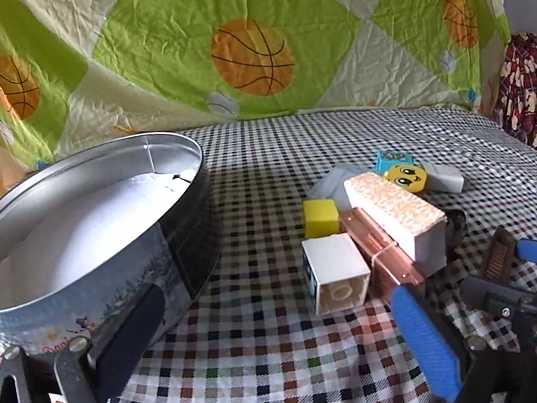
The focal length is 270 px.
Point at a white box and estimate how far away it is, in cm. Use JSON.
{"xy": [335, 267], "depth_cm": 14.9}
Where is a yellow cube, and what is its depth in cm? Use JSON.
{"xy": [320, 213], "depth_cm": 19.9}
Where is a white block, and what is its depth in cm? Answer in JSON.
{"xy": [442, 178], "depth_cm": 25.9}
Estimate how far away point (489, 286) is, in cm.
11.2
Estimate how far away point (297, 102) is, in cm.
52.8
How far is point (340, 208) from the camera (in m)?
0.22
